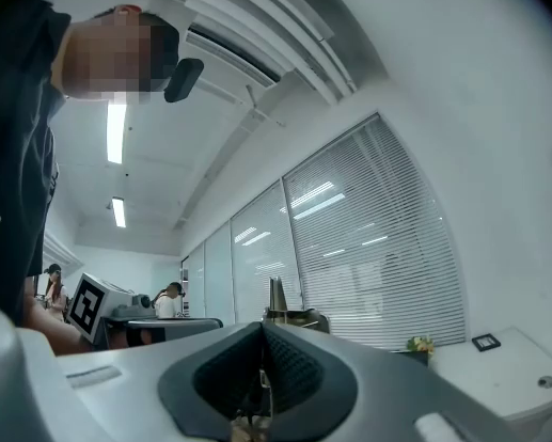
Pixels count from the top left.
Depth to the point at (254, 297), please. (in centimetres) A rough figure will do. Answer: 161 cm
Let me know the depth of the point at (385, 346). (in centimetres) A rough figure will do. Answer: 72 cm
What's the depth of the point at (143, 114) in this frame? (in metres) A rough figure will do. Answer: 1.56 m
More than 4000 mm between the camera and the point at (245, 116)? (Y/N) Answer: N
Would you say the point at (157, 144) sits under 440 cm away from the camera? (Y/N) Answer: Y
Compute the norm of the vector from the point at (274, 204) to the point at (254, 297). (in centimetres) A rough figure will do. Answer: 103 cm
